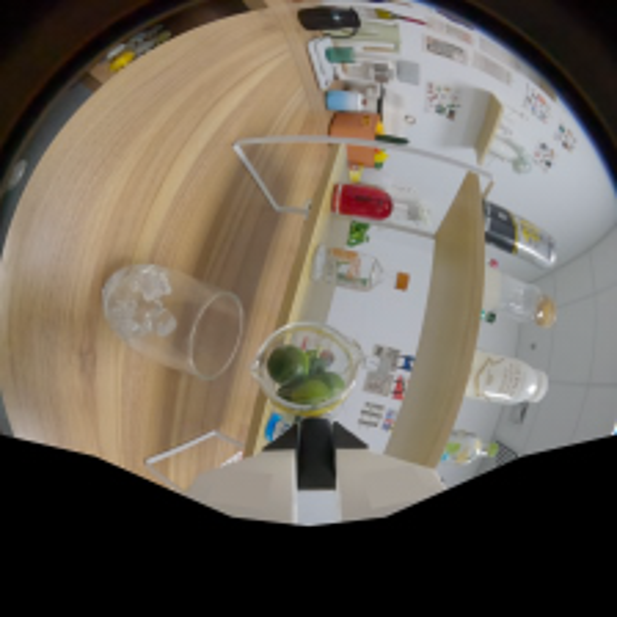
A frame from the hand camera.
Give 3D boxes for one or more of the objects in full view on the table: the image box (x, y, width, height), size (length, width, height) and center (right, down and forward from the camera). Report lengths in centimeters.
clear glass with ice: [102, 264, 140, 116], [6.3, 6.3, 13.5], [-12.4, 0.2, 16.4] cm

